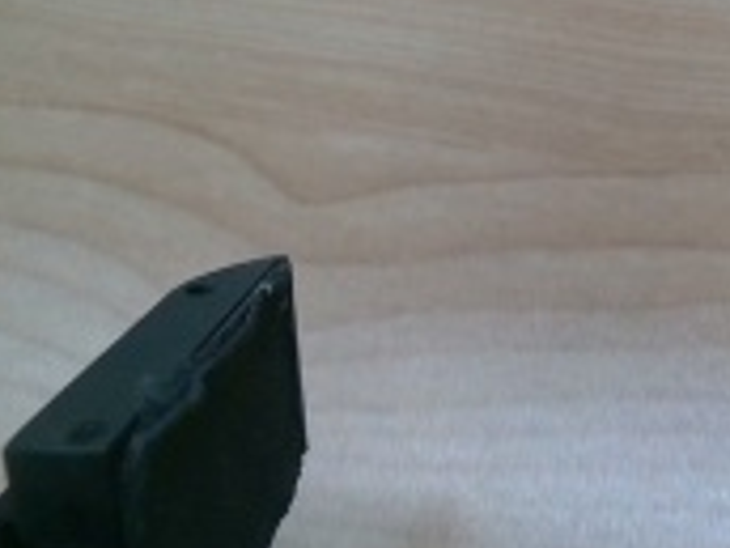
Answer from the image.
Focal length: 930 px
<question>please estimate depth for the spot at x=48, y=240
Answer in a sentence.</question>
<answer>The spot at x=48, y=240 lies at roughly 16.7cm from the camera.</answer>
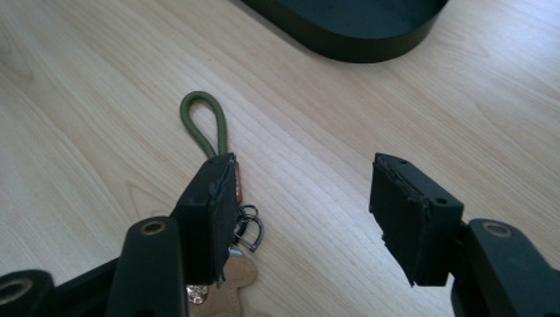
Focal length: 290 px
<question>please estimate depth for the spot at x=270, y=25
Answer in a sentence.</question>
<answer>The spot at x=270, y=25 lies at roughly 26.3cm from the camera.</answer>
